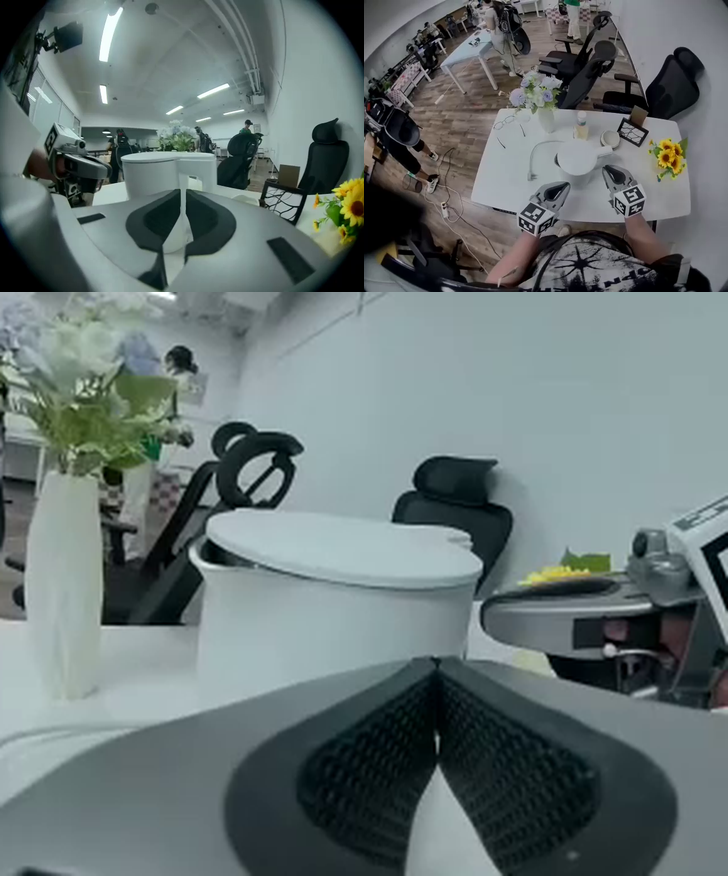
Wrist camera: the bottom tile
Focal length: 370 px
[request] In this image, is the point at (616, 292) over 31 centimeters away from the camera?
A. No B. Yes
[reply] B
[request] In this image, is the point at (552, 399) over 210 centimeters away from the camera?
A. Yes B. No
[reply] B
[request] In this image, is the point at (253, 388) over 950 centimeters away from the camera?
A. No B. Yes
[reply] A
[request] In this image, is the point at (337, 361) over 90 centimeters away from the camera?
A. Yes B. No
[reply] A
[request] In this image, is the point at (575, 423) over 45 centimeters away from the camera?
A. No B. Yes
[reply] B
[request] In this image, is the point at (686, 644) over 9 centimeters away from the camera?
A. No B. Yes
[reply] B
